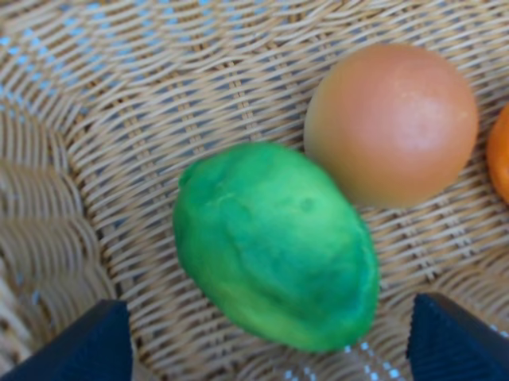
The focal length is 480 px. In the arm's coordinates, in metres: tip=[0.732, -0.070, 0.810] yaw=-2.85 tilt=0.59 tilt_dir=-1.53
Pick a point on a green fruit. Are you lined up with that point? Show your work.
Green fruit: at (275, 246)
Going straight down, the gripper lands at: (259, 306)
Gap right in the picture ~ 0.004 m
Gap up in the picture ~ 0.018 m
Picture right, in the arm's axes = (cos(yaw), sin(yaw)) = (cos(-2.85), sin(-2.85)) = (-0.958, -0.287)
Picture up, in the arm's axes = (-sin(yaw), cos(yaw)) = (0.287, -0.958)
Move = gap right * picture right + gap up * picture up = 0.004 * (-0.958, -0.287) + 0.018 * (0.287, -0.958) = (0.001, -0.018) m
Target = tip + move = (0.732, -0.070) + (0.001, -0.018) = (0.733, -0.088) m
Length of the move = sqrt(0.001**2 + (-0.018)**2) = 0.018 m
Lined up (within 0.02 m)? 0.018 < 0.02, so yes
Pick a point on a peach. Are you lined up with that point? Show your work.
Peach: at (391, 123)
Going straight down, the gripper lands at: (259, 306)
Gap right in the picture ~ 0.050 m
Gap up in the picture ~ 0.061 m
Picture right, in the arm's axes = (cos(yaw), sin(yaw)) = (cos(-2.85), sin(-2.85)) = (-0.958, -0.287)
Picture up, in the arm's axes = (-sin(yaw), cos(yaw)) = (0.287, -0.958)
Move = gap right * picture right + gap up * picture up = 0.050 * (-0.958, -0.287) + 0.061 * (0.287, -0.958) = (-0.030, -0.073) m
Target = tip + move = (0.732, -0.070) + (-0.030, -0.073) = (0.702, -0.143) m
Length of the move = sqrt((-0.030)**2 + (-0.073)**2) = 0.079 m
Lined up (within 0.02 m)? 0.079 >= 0.02, so no
